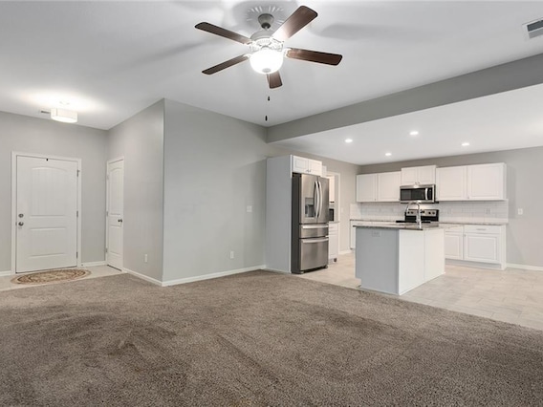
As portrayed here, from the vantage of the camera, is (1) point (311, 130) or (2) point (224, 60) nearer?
(2) point (224, 60)

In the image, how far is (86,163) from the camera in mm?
5997

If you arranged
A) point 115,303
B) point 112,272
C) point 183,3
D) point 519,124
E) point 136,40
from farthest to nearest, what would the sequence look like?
1. point 112,272
2. point 519,124
3. point 115,303
4. point 136,40
5. point 183,3

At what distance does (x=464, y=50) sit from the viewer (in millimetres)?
3046

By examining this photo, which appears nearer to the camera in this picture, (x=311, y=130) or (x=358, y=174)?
(x=311, y=130)

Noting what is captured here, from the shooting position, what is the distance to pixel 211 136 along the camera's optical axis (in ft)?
16.7

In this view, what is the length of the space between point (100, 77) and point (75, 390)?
11.3 ft

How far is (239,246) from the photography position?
547 cm

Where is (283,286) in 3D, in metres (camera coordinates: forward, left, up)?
(4.56, -0.18, -1.24)

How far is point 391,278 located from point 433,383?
220 centimetres

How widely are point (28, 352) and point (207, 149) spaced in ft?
11.3

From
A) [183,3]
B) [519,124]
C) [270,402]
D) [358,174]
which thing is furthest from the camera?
[358,174]

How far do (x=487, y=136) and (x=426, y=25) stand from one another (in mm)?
3540

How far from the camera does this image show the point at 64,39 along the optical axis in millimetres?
2916

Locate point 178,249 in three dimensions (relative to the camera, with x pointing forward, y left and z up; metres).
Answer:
(4.61, 1.41, -0.71)

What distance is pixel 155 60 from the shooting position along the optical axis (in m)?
3.32

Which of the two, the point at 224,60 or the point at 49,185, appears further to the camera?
the point at 49,185

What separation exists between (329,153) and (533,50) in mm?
4265

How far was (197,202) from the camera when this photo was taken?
4.88 meters

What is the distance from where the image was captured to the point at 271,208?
230 inches

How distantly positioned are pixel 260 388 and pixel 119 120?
210 inches

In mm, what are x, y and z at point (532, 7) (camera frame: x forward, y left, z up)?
(2410, -2050, 1545)

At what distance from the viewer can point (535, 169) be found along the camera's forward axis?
608 cm
